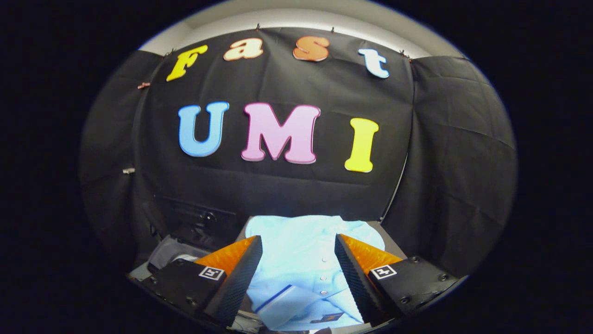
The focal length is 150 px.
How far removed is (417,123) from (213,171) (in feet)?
3.648

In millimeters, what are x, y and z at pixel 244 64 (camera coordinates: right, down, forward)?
(-294, -653, 552)

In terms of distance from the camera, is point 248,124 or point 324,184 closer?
point 248,124

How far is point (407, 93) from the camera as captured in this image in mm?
604

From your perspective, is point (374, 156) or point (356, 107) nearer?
point (356, 107)

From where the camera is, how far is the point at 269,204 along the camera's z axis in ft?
2.378

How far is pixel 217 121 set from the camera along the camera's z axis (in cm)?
61.3

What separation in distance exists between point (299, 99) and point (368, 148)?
1.386ft

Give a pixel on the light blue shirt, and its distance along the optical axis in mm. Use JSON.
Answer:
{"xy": [301, 260], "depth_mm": 239}

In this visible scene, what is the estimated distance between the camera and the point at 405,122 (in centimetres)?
65.8

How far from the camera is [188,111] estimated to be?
578 mm

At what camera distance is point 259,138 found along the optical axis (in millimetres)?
652

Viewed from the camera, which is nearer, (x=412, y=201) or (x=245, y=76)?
(x=245, y=76)

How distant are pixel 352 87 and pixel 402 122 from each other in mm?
350

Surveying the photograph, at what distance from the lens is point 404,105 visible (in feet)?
2.070

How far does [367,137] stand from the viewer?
0.667 metres

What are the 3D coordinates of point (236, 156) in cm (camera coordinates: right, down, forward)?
(-30.0, -9.0, 66.1)

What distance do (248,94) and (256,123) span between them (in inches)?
6.96
